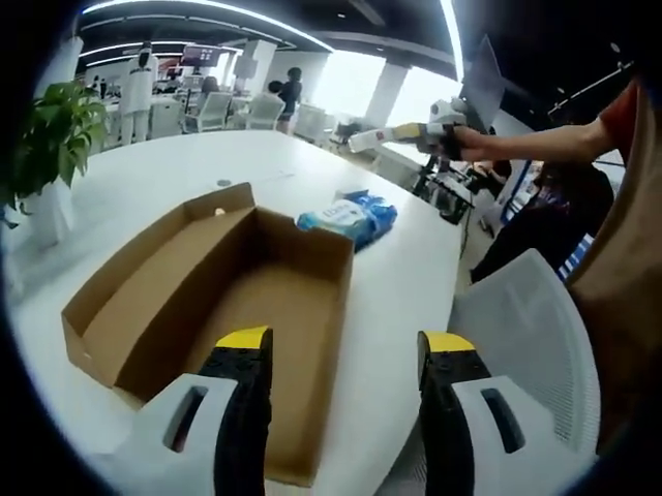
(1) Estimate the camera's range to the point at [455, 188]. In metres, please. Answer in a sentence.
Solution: I'd estimate 0.960 m.
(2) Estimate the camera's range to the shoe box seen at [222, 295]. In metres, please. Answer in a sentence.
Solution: I'd estimate 0.257 m.
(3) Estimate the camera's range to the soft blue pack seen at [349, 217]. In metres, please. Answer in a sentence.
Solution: I'd estimate 0.407 m.
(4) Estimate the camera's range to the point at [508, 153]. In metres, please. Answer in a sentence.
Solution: I'd estimate 0.333 m.
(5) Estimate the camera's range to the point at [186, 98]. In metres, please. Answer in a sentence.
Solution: I'd estimate 2.038 m.
